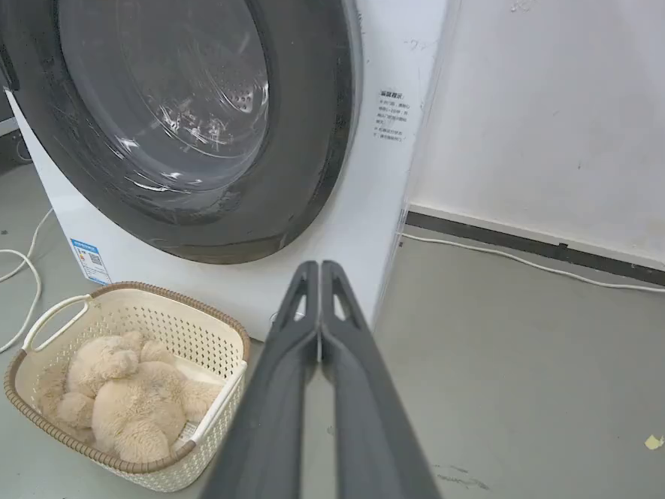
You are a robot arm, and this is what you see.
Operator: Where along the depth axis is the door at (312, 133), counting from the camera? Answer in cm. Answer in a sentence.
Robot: The door at (312, 133) lies at roughly 35.6cm from the camera.
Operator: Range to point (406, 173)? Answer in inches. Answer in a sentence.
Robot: From the lens, point (406, 173) is about 15.6in away.
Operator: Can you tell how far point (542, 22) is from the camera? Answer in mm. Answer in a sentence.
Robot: In this image, the depth of point (542, 22) is roughly 707mm.
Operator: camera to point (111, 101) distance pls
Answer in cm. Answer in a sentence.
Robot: The estimated depth of point (111, 101) from the camera is 50.0cm.
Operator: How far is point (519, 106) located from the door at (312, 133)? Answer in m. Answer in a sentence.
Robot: The direct distance between point (519, 106) and the door at (312, 133) works out to 0.639m.
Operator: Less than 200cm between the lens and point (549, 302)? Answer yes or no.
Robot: yes
